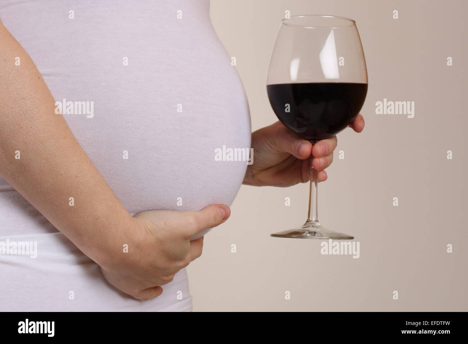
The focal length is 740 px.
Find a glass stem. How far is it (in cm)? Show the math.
Pixel: (313, 195)
Endpoints: (313, 142), (313, 222)
Apparent size = 222 - 142 = 80 px
Physical size ≈ 8.0 cm
Depth = focal length × physical size / apparent size = 740 × 8.0 / 80 = 74.0 cm
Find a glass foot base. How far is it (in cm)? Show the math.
Pixel: (311, 232)
Endpoints: (270, 234), (353, 236)
Apparent size = √((353 - 270)² + (236 - 234)²) = 83 px
Physical size ≈ 8.0 cm
Depth = focal length × physical size / apparent size = 740 × 8.0 / 83 = 71.3 cm
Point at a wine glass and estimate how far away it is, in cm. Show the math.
Pixel: (317, 89)
Endpoints: (310, 237), (319, 14)
Apparent size = √((319 - 310)² + (237 - 14)²) = 223 px
Physical size ≈ 21.7 cm
Depth = focal length × physical size / apparent size = 740 × 21.7 / 223 = 72.0 cm
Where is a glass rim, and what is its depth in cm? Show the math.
Pixel: (312, 26)
Endpoints: (281, 21), (355, 21)
Apparent size = 355 - 281 = 74 px
Physical size ≈ 7.3 cm
Depth = focal length × physical size / apparent size = 740 × 7.3 / 74 = 73.0 cm
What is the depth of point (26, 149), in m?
0.601
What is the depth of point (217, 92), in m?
0.711
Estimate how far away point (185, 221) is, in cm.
67.5
